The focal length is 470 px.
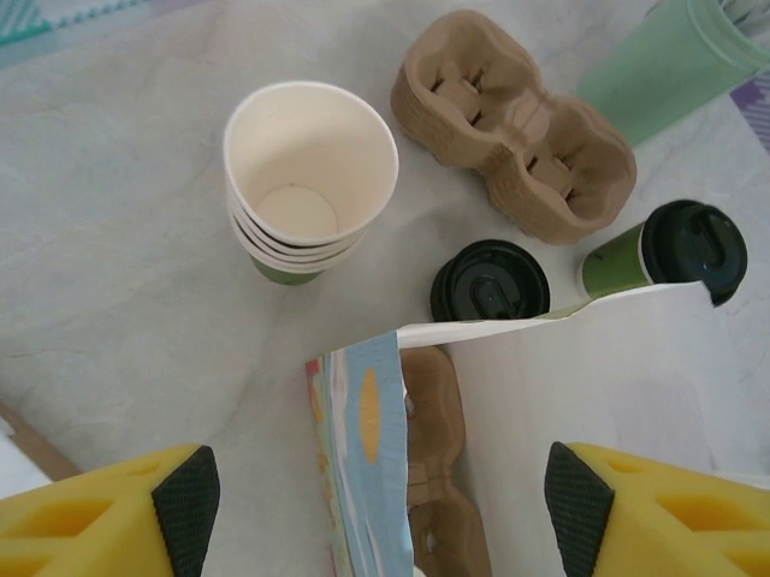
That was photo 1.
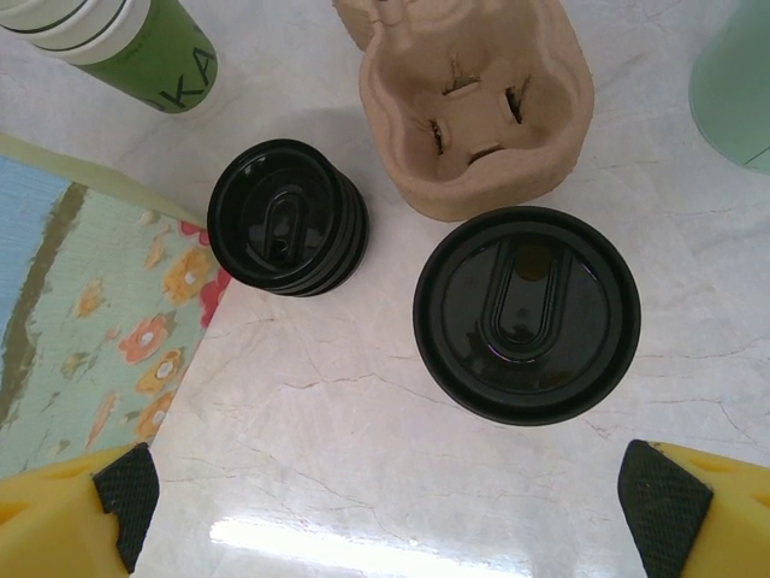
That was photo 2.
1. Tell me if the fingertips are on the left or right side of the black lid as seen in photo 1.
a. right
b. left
b.
